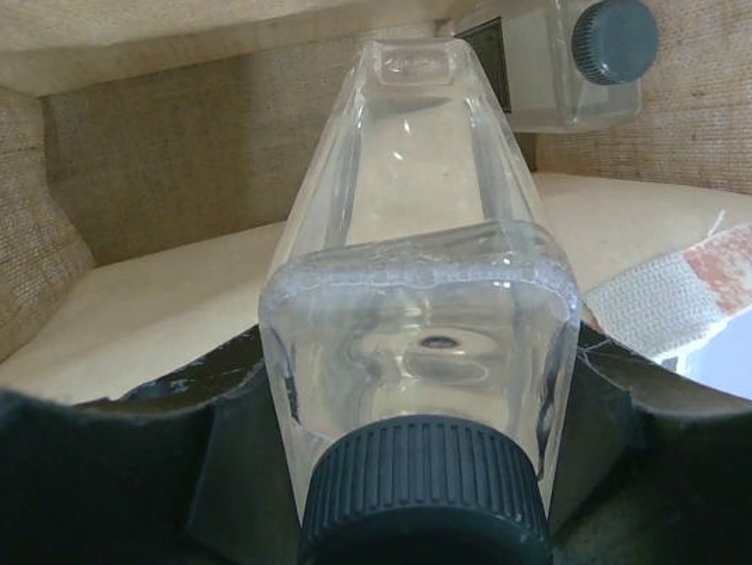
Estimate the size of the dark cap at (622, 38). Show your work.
Physical size ≈ 3.9 cm
Edges: (572, 53), (657, 29)
Apparent size = √((657 - 572)² + (53 - 29)²) = 88 px
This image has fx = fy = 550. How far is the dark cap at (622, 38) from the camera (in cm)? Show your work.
Distance from the camera = focal length × physical size / apparent size = 550 × 3.9 / 88 = 24.4 cm
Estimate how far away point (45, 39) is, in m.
0.195
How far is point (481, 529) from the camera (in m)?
0.070
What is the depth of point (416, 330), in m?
0.085
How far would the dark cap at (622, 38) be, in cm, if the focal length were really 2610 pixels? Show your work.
Distance from the camera = focal length × physical size / apparent size = 2610 × 3.9 / 88 = 115.7 cm
